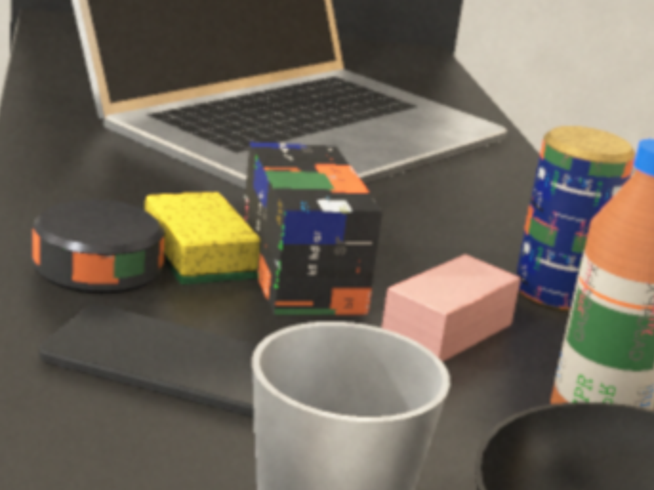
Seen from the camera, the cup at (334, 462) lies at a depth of 52.1 cm.
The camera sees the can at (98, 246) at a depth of 81.1 cm.
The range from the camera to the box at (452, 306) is 78.5 cm.
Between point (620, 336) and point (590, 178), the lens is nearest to point (620, 336).
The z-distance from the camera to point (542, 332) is 84.8 cm.
